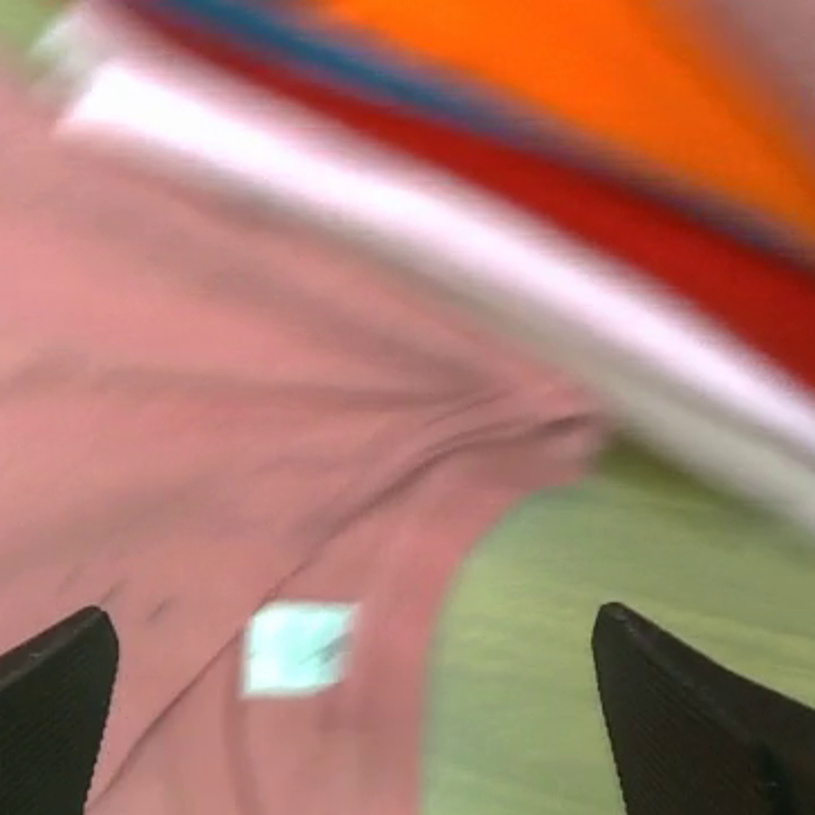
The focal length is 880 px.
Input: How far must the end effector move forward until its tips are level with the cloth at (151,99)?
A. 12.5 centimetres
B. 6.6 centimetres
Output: A
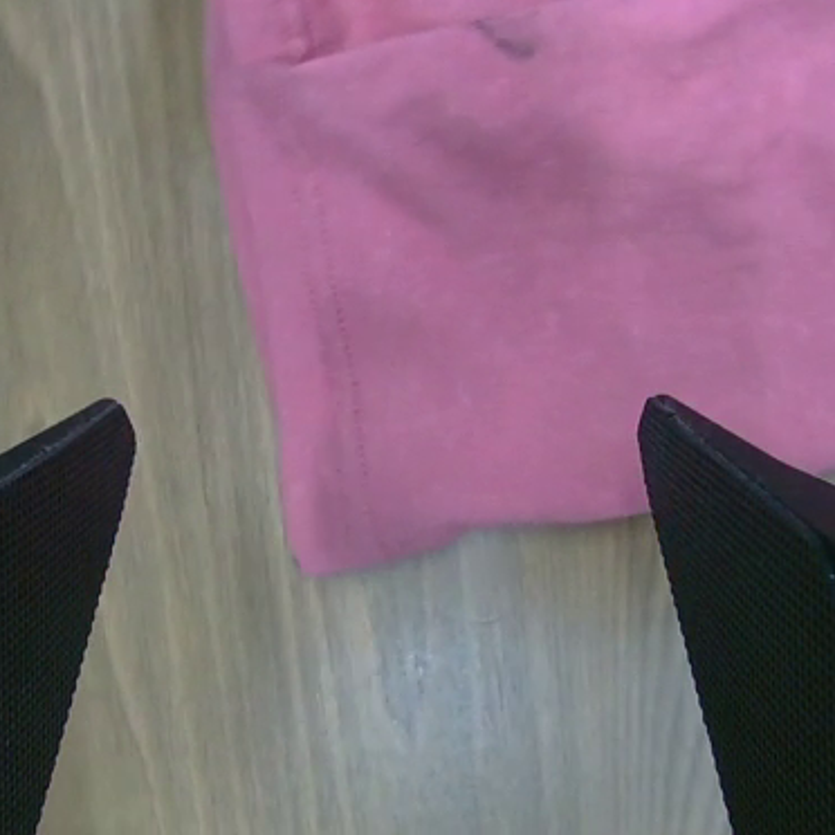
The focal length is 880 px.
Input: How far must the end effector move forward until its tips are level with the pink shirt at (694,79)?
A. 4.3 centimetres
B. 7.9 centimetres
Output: B
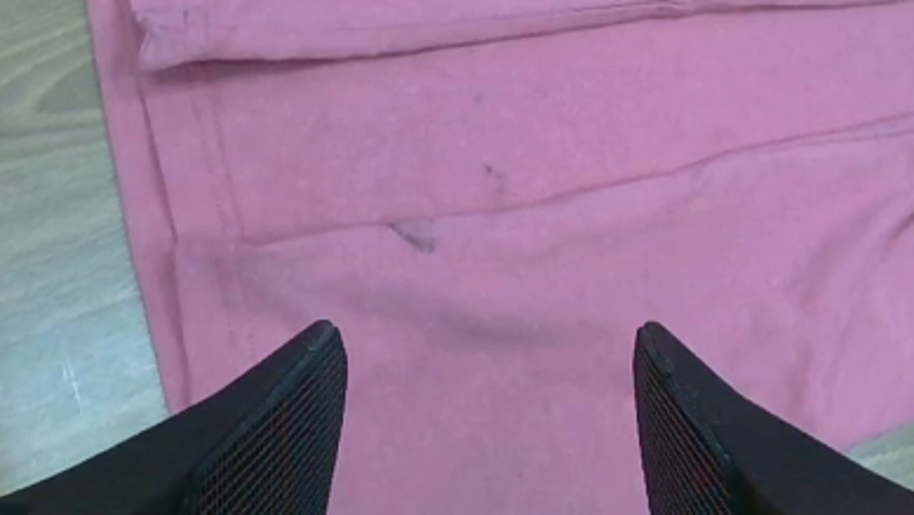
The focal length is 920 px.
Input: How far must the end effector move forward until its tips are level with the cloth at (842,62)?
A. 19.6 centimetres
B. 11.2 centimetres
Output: A
